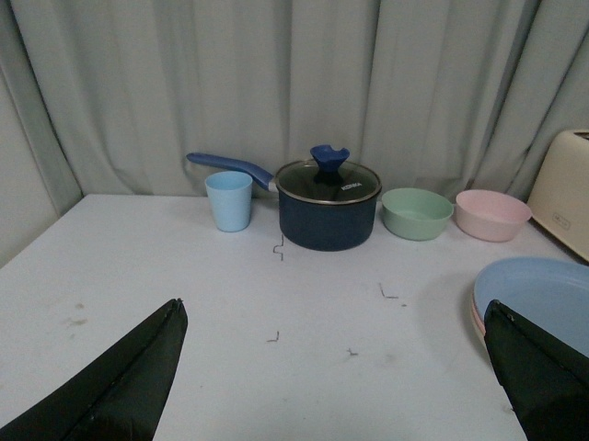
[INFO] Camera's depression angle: 30 deg
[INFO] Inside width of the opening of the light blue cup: 2.6 in
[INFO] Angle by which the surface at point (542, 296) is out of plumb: 82 deg
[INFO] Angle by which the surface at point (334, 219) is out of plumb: 7 deg
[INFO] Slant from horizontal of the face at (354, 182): 7 deg
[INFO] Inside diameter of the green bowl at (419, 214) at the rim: 4.2 in
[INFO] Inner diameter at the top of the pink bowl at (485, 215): 4.4 in
